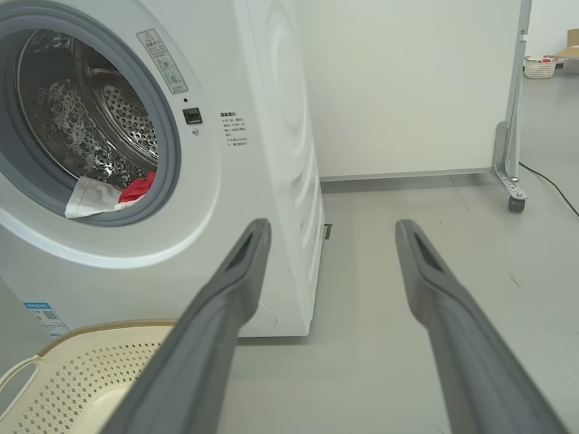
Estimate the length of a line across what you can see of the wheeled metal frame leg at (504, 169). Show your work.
True size ≈ 25.3 cm
Opposite edges: (495, 132), (515, 211)
Size in pixels = sqrt((515 - 495)^2 + (211 - 132)^2) = 81 px
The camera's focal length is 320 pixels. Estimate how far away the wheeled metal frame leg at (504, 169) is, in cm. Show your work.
Distance from the camera = focal length * true size / size in pixels = 320 * 25.3 / 81 = 100.0 cm
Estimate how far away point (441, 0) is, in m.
0.77
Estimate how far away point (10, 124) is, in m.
0.47
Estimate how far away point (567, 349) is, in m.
0.56
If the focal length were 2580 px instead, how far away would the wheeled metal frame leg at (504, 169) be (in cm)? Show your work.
Distance from the camera = focal length * true size / size in pixels = 2580 * 25.3 / 81 = 805.9 cm
